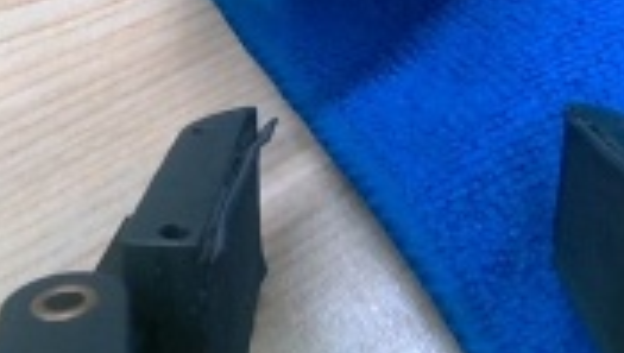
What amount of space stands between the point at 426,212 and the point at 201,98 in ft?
0.147

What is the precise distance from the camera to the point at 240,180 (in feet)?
0.274

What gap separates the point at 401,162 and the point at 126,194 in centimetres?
4.4

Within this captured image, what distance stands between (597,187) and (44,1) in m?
0.105

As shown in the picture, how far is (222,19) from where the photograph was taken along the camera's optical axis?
13.2 cm

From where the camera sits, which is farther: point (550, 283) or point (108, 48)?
point (108, 48)

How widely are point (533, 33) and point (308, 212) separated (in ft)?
0.138

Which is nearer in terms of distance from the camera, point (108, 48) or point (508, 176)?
point (508, 176)

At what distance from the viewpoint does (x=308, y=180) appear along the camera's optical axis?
0.120 metres

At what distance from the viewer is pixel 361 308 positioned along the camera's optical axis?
0.110m

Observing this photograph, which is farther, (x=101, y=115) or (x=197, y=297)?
(x=101, y=115)

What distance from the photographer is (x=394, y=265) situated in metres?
0.113

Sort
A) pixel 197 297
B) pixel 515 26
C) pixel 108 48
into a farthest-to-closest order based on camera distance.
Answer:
1. pixel 108 48
2. pixel 515 26
3. pixel 197 297

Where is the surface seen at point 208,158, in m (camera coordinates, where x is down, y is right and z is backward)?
(-0.002, -0.011, -0.086)

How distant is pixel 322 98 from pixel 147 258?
0.051m

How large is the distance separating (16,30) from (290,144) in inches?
2.27

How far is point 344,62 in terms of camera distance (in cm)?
11.1

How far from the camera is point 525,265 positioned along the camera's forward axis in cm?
9.3

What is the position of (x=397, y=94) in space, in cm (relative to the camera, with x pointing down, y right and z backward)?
(-1.1, 1.2, -10.7)

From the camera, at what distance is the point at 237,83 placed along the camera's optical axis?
126mm

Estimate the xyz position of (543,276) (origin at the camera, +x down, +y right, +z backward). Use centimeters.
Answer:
(1.2, 2.8, -9.2)

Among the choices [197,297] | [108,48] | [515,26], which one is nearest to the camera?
[197,297]

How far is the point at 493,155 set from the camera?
9.9 cm
